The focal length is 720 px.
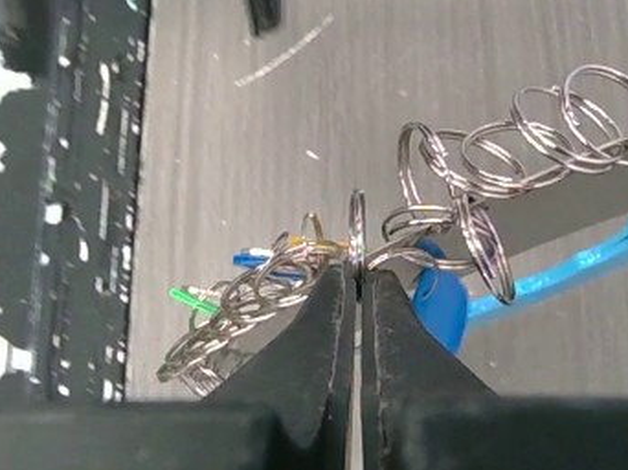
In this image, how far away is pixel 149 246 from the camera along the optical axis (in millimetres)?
478

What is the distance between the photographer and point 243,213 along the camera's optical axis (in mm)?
472

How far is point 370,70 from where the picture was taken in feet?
1.556

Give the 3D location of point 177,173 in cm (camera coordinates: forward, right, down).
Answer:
(48.4, -9.0, -4.1)

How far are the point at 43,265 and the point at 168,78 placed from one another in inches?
5.85

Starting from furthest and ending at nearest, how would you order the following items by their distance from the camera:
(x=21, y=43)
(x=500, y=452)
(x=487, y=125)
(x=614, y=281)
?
(x=487, y=125) → (x=614, y=281) → (x=21, y=43) → (x=500, y=452)

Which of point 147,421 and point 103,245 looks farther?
point 103,245

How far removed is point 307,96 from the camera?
1.569 ft

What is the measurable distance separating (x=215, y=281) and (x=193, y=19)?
18.4cm

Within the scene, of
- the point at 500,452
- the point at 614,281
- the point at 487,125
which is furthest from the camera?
the point at 487,125

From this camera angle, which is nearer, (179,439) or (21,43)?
(179,439)

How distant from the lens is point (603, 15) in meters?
0.455

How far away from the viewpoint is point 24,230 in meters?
0.492

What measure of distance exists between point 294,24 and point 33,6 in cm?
37.6

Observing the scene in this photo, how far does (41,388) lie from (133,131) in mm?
175

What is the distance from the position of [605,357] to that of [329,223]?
0.612ft

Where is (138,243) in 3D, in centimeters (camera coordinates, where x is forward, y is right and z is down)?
(48.0, -11.3, 0.5)

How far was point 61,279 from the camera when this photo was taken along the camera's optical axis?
0.483 meters

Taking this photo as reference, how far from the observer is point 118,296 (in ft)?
1.562

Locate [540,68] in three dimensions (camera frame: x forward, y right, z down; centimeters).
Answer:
(45.6, 14.8, -10.8)

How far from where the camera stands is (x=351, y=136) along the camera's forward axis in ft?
1.538

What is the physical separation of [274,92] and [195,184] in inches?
3.16
